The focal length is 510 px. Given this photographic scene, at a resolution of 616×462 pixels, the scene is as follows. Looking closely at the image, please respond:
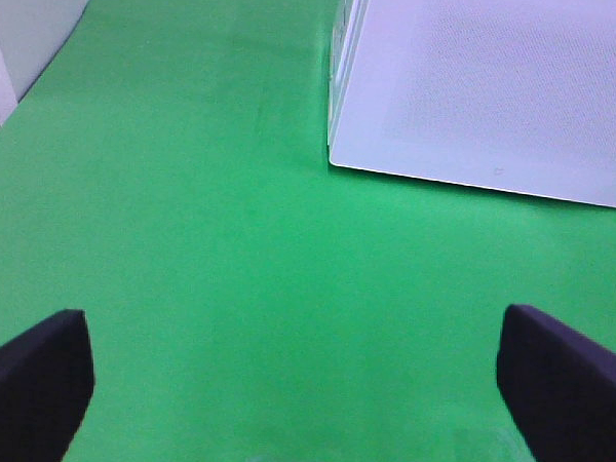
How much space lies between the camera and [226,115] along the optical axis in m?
0.579

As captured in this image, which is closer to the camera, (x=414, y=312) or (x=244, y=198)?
(x=414, y=312)

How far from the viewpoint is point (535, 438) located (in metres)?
0.113

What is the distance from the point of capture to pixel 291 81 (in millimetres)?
640

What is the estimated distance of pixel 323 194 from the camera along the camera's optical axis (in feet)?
1.691

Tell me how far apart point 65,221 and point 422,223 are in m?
0.335

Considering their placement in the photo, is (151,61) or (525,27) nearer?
(525,27)

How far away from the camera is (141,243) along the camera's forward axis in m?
0.446

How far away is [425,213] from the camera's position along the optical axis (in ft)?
1.696

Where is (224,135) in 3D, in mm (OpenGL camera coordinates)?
(-93, 106, -556)

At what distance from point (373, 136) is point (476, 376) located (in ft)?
0.759

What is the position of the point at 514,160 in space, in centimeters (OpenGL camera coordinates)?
(20.5, 7.0, -50.7)

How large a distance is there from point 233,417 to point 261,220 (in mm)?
186

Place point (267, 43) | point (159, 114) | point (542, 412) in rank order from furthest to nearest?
point (267, 43)
point (159, 114)
point (542, 412)

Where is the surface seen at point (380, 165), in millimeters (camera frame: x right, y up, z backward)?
(74, 67, -518)

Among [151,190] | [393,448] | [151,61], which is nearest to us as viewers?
[393,448]

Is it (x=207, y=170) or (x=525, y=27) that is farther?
(x=207, y=170)

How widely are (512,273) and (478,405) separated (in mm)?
142

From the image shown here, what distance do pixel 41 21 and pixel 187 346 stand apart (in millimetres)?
442

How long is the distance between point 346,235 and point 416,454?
19.7 cm

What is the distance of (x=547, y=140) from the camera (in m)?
0.486

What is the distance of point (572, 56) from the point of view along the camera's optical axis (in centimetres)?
42.2

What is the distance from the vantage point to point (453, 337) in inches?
16.81
